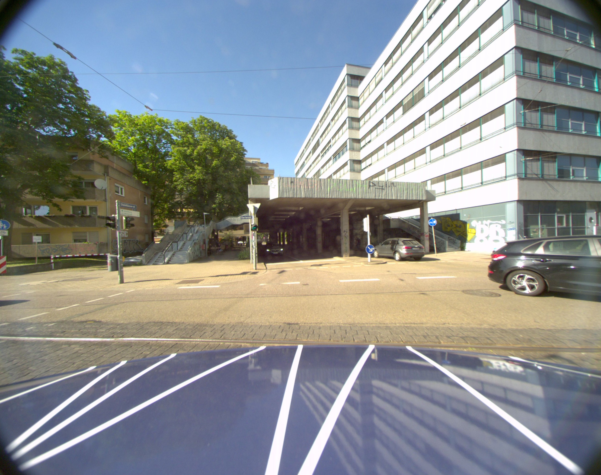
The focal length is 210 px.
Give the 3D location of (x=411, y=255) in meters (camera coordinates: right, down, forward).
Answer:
(6.84, 0.96, 13.13)

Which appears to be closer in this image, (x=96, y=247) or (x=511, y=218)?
(x=511, y=218)

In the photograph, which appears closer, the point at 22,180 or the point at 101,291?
the point at 101,291

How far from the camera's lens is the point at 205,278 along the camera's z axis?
34.7ft

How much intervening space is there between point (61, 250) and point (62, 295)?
736 inches

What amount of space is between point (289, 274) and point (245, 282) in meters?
2.53

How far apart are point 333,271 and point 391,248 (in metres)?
5.95

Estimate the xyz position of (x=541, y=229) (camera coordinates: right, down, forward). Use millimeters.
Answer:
(18729, -806, 16477)

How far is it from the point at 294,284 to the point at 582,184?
2548cm

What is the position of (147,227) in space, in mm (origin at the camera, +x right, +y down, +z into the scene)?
(-22486, -1742, 30756)

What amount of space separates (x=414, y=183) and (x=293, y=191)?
10139 millimetres

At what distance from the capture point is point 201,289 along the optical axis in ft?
26.3

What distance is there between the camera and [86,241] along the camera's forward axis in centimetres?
2251

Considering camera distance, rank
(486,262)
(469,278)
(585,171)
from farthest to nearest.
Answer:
(585,171) > (469,278) > (486,262)

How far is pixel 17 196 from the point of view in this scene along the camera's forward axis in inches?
664

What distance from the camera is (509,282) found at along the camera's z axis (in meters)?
5.30

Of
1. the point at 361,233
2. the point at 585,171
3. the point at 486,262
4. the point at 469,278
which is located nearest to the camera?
the point at 486,262

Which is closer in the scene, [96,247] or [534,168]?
[534,168]

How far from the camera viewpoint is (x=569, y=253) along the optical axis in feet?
15.5

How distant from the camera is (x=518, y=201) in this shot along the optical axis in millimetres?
15726

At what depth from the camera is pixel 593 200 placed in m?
17.5

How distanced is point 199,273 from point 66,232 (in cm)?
2075

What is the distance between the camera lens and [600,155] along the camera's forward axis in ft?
57.8
